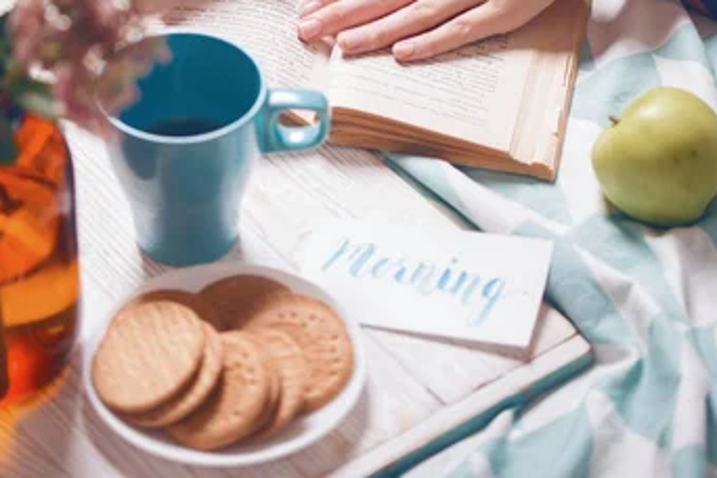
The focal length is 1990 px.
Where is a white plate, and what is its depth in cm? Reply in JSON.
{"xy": [246, 447], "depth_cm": 92.1}
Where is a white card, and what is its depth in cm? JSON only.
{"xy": [432, 279], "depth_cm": 101.7}
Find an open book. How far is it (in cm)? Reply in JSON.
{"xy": [374, 87], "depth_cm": 112.1}
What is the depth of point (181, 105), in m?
0.999
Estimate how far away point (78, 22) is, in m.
0.795
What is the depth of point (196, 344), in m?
0.919
